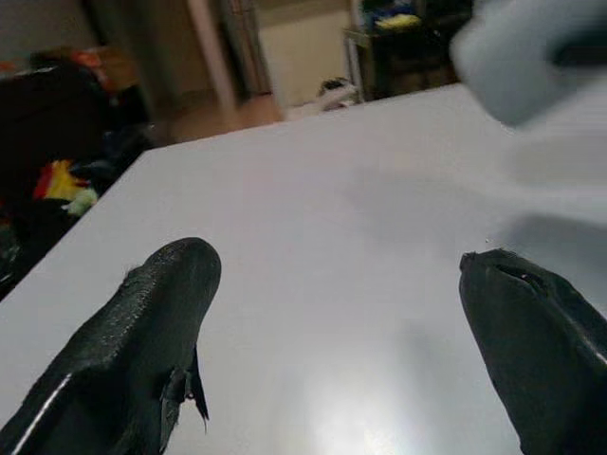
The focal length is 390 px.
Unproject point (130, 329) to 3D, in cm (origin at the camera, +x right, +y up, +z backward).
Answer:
(-2.8, -1.7, -6.3)

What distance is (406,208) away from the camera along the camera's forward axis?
0.312 meters

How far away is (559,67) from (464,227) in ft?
0.395

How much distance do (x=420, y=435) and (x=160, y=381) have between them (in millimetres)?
131

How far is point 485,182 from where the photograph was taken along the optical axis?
320 millimetres

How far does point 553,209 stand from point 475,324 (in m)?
0.219

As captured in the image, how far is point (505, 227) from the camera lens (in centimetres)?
26.4

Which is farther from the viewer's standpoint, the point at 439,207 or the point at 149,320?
the point at 439,207

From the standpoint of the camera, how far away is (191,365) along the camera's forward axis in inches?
3.35

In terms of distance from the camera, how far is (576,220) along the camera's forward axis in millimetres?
253

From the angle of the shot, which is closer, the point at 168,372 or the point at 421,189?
the point at 168,372

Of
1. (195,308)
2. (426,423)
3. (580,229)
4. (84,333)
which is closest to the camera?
(84,333)

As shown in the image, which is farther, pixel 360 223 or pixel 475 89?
pixel 360 223

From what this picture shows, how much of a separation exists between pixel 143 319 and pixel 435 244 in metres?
0.232

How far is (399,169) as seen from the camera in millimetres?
377

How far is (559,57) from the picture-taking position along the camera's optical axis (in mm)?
176

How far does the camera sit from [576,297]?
71 mm

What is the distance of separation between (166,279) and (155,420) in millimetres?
25

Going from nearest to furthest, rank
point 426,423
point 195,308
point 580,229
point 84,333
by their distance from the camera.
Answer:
1. point 84,333
2. point 195,308
3. point 426,423
4. point 580,229

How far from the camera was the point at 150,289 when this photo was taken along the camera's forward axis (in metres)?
0.071

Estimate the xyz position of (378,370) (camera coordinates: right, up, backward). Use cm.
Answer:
(3.6, -7.1, -19.0)

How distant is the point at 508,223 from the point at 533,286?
0.710ft

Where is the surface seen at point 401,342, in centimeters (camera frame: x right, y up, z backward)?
(5.0, -6.0, -20.1)
